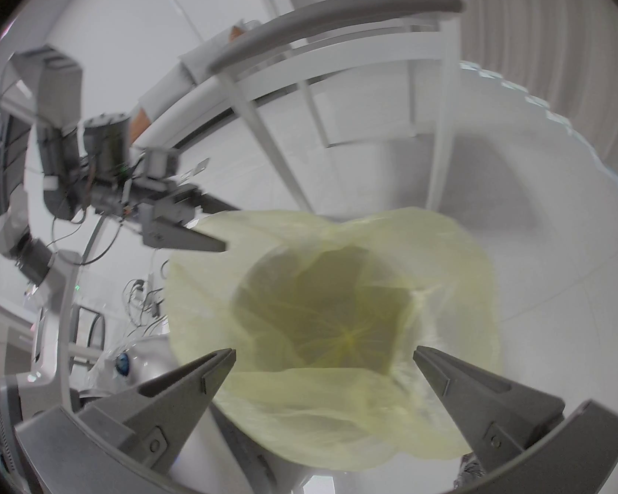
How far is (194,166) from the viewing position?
127.6 cm

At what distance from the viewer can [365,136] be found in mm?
682

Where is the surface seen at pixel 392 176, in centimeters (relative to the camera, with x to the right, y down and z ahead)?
(25.1, -21.5, 53.3)

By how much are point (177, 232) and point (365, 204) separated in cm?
47.1

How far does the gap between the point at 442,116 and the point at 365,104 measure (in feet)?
2.572

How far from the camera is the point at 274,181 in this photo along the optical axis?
2.436 feet

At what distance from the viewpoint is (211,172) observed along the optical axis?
1059 millimetres

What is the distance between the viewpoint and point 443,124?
9.51 inches

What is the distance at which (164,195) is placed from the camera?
0.178 m

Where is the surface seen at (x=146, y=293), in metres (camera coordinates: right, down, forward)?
(-0.750, 0.200, 0.716)

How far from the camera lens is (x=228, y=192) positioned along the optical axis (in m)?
0.846

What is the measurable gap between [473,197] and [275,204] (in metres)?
0.615

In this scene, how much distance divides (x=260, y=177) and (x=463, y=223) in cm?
75.7

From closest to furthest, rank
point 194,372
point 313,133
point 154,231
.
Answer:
point 194,372
point 154,231
point 313,133

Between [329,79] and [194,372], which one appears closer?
[194,372]

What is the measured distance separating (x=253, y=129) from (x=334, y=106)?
84.1 cm

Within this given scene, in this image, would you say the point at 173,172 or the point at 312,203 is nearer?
the point at 173,172

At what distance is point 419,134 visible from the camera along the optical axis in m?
0.586

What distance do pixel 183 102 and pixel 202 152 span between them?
53.6 centimetres

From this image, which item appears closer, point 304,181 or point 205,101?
point 304,181

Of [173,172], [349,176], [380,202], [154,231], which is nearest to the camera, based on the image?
[154,231]

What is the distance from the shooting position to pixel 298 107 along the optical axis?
1.083 metres

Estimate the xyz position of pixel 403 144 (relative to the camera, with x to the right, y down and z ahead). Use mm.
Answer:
(326, -366, 587)
